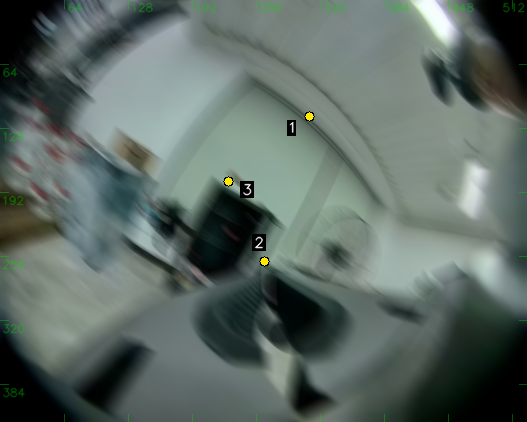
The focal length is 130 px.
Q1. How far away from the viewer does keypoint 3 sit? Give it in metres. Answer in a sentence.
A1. Seen from the camera, keypoint 3 lies at a depth of 1.38 meters.

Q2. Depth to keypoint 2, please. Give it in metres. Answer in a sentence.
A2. The image puts keypoint 2 at a depth of 1.54 meters.

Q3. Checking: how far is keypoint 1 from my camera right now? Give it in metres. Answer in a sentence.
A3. From the lens, keypoint 1 is about 1.59 meters away.

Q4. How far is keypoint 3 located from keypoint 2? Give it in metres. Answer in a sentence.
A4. The 3D distance between keypoint 3 and keypoint 2 comes to 1.07 meters.

